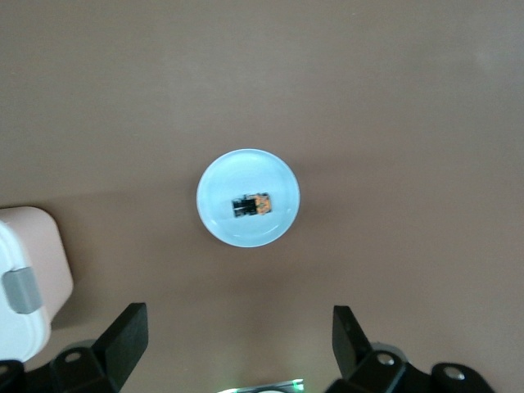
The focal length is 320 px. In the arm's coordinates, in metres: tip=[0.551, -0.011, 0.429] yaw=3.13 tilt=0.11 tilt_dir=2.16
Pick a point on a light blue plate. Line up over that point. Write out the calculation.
Light blue plate: pixel (246, 171)
Going straight down, the gripper lands at: (240, 182)
Error right in the picture ≈ 0.011 m
Error up in the picture ≈ 0.020 m
Picture right, in the arm's axes = (cos(yaw), sin(yaw)) = (cos(3.13), sin(3.13)) = (-1.000, 0.012)
Picture up, in the arm's axes = (-sin(yaw), cos(yaw)) = (-0.012, -1.000)
Move = error right * picture right + error up * picture up = 0.011 * (-1.000, 0.012) + 0.020 * (-0.012, -1.000) = (-0.011, -0.020) m
Goal = tip + move = (0.551, -0.011) + (-0.011, -0.020) = (0.540, -0.031) m
Distance to move = sqrt((-0.011)^2 + (-0.020)^2) = 0.023 m
Already lined up (within 0.02 m)? 0.023 >= 0.02, so no
